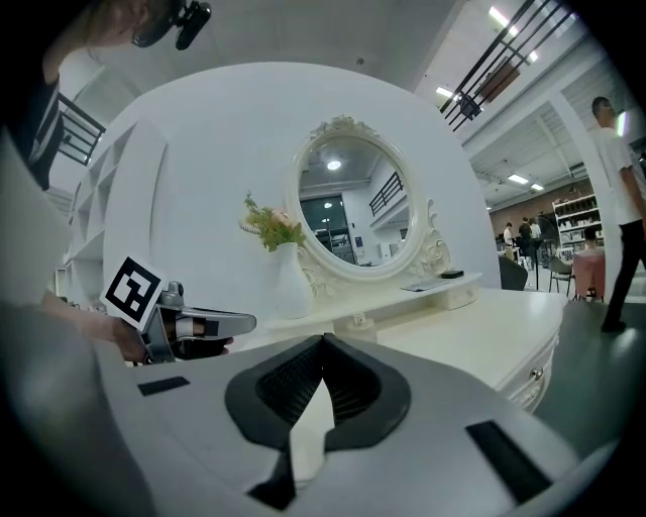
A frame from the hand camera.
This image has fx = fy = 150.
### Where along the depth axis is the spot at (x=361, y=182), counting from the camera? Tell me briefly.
Approximately 23.5 inches.

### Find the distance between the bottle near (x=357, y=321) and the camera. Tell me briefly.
12.4 inches.

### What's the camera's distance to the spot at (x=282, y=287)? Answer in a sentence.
That's 15.6 inches.

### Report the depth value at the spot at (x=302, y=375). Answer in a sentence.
It's about 3.0 inches away.

